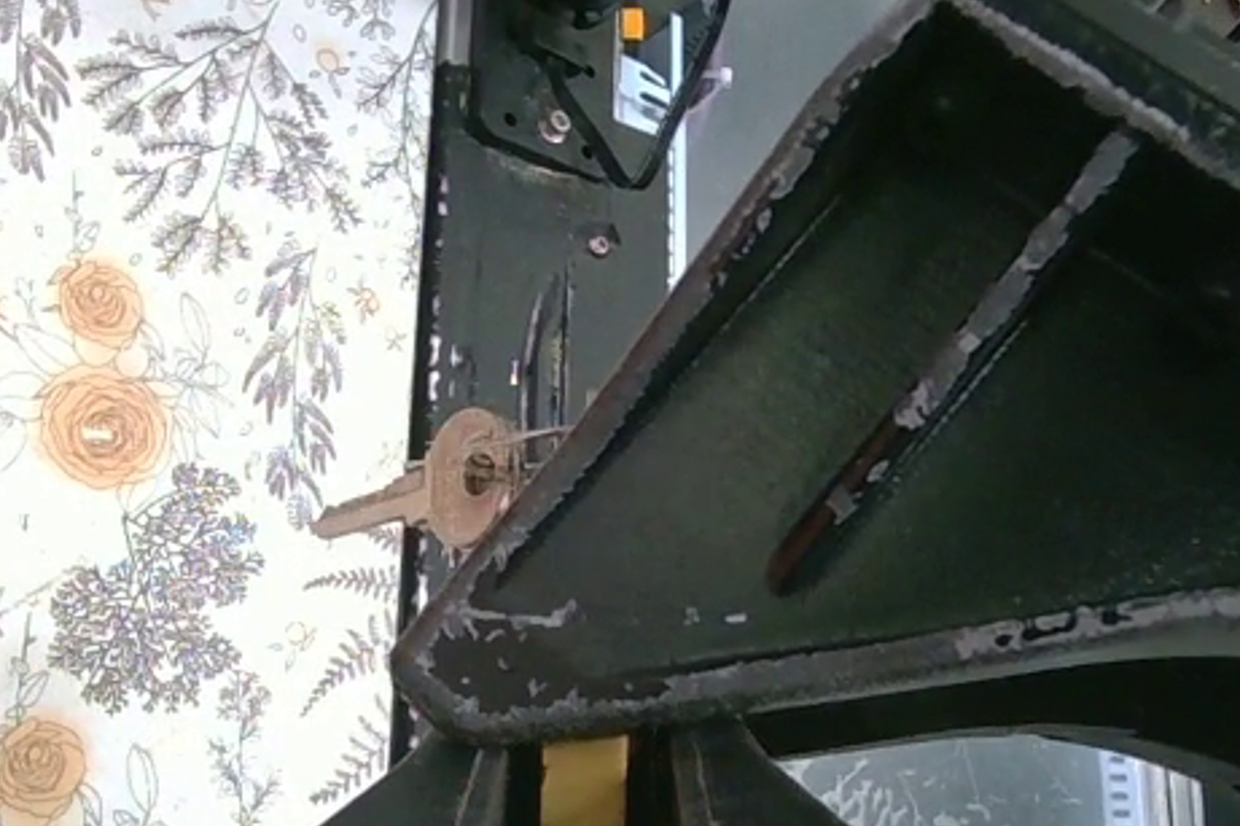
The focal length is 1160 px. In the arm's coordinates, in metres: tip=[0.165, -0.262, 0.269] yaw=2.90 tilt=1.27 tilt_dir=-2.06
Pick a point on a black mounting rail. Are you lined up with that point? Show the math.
Black mounting rail: at (504, 326)
Where the gripper would land if lowered straight down: (596, 671)
Offset right in the picture ≈ 0.133 m (measured in the arm's xy plane; from this camera angle, the point appears left of the landing spot)
Offset up in the picture ≈ 0.191 m
Picture right, in the arm's axes = (cos(yaw), sin(yaw)) = (cos(2.90), sin(2.90)) = (-0.971, 0.239)
Picture up, in the arm's axes = (-sin(yaw), cos(yaw)) = (-0.239, -0.971)
Move = offset right · picture right + offset up · picture up = 0.133 · (-0.971, 0.239) + 0.191 · (-0.239, -0.971) = (-0.175, -0.154) m
Goal = tip + move = (0.165, -0.262) + (-0.175, -0.154) = (-0.010, -0.416) m
Distance to move = √((-0.175)² + (-0.154)²) = 0.233 m
Lined up (within 0.02 m)? 0.233 ≥ 0.02, so no
